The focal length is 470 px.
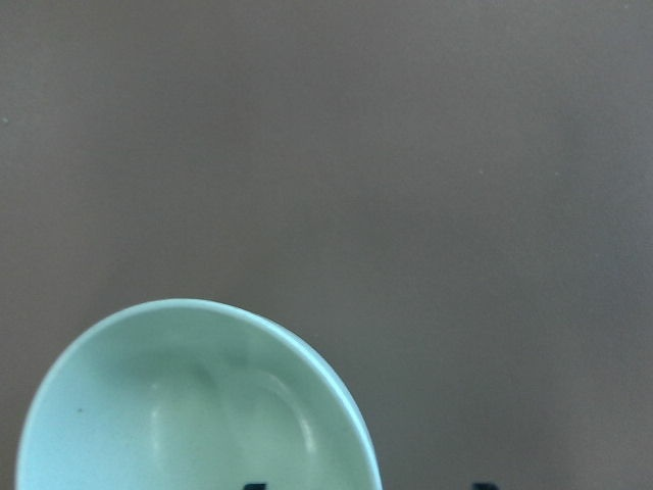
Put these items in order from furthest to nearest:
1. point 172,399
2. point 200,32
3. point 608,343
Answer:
1. point 200,32
2. point 172,399
3. point 608,343

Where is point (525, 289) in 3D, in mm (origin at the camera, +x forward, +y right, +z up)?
(184, 77, -18)

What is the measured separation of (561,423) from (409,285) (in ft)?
0.250

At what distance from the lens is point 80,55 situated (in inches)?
9.33

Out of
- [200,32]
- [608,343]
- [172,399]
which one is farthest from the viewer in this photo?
[200,32]

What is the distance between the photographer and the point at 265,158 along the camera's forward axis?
211mm

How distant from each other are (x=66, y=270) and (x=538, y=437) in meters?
0.223

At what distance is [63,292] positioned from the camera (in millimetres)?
231

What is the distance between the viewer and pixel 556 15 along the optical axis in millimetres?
187

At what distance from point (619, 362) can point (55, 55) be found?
29.2 cm

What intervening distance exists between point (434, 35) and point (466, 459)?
0.173m

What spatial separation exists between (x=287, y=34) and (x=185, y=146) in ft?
0.227

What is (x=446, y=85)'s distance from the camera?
0.640 feet

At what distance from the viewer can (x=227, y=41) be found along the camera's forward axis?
21.9 centimetres

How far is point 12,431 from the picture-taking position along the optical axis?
9.17 inches

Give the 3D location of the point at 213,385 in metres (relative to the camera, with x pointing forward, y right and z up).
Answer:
(0.199, -0.048, -0.060)

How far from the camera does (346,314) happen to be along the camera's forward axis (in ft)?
0.653

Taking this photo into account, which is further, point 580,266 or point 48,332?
point 48,332

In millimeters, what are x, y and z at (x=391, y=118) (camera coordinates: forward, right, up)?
(200, 27, 53)

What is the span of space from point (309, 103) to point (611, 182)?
0.126m

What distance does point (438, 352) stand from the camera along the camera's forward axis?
0.190m

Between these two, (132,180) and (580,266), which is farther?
(132,180)
